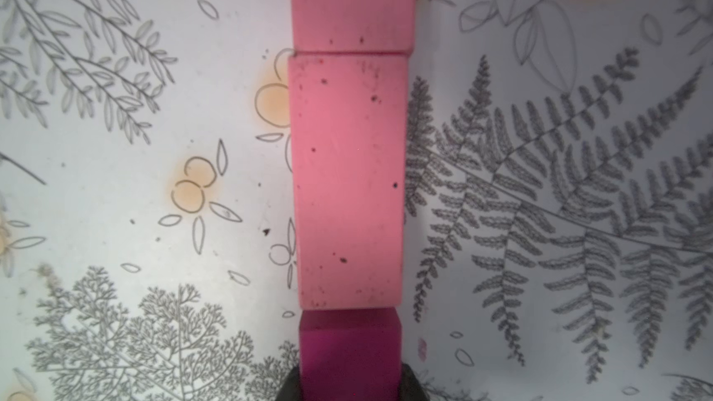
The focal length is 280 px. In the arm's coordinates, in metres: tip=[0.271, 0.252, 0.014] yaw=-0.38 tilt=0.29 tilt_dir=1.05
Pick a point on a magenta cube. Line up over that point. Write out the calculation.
Magenta cube: pixel (348, 369)
Spot straight below the gripper: (349, 381)
Error right in the picture ≈ -0.001 m
Error up in the picture ≈ 0.014 m
Picture right, in the arm's axes = (cos(yaw), sin(yaw)) = (cos(-0.38), sin(-0.38)) = (0.929, -0.371)
Picture up, in the arm's axes = (-sin(yaw), cos(yaw)) = (0.371, 0.929)
Move = error right × picture right + error up × picture up = -0.001 × (0.929, -0.371) + 0.014 × (0.371, 0.929) = (0.004, 0.013) m
Goal = tip + move = (0.271, 0.252) + (0.004, 0.013) = (0.275, 0.265) m
Length of the move = √(0.004² + 0.013²) = 0.014 m
Lined up before moving (within 0.02 m)? 0.014 < 0.02, so yes
